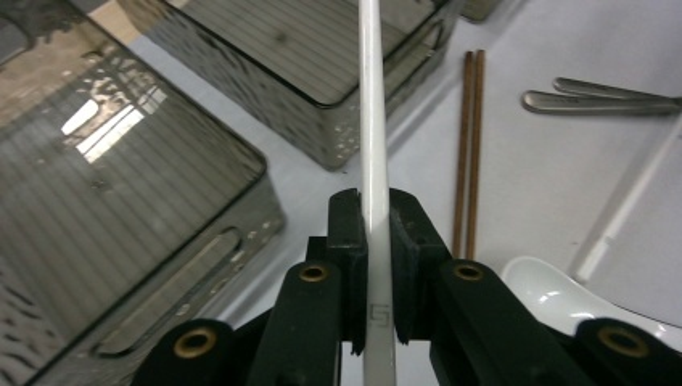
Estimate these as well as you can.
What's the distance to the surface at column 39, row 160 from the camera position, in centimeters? ~26.7 cm
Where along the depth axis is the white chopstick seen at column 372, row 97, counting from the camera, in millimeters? ~117 mm
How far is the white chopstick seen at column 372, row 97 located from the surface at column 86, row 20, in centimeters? ~23.6 cm
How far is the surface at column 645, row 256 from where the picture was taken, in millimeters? ~225 mm
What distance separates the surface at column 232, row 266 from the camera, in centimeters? ~21.2 cm
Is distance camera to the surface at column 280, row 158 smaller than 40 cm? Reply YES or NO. YES
